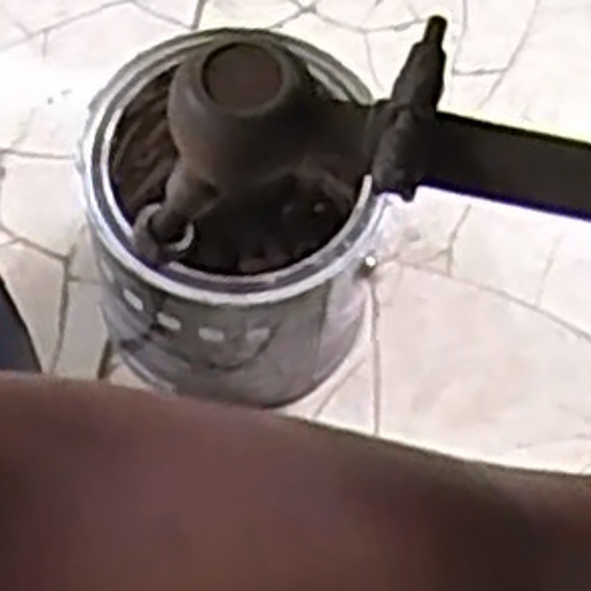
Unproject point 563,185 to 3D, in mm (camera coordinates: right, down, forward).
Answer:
(73, -30, 382)

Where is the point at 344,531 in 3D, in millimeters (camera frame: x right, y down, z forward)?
(9, 42, 251)

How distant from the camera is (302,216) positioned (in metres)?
0.807

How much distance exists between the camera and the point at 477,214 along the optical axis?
2.674ft

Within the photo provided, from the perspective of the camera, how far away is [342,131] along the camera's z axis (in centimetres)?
38.2

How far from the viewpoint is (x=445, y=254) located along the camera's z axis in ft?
2.700

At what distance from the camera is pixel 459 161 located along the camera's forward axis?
14.91 inches

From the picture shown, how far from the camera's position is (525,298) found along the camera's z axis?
0.812 meters

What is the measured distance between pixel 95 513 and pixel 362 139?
0.653 ft

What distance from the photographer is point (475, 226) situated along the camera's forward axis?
2.682 feet

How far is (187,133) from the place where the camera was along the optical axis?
387 millimetres

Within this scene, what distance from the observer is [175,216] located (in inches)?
16.98

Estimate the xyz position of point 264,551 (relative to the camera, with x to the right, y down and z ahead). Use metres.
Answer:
(-0.005, 0.041, 0.225)
